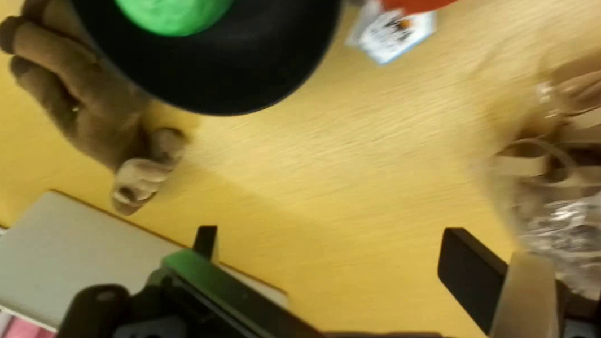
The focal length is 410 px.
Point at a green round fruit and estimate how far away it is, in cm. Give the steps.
Location: (174, 6)
Edge pixels: (119, 6), (229, 6)
Size in pixels = 229 − 119 = 110 px
Real size ≈ 6.7 cm
Distance = focal length × real size / size in pixels = 410 × 6.7 / 110 = 25.0 cm
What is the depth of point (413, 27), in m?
0.270
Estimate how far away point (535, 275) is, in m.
0.114
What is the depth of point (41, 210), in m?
0.521
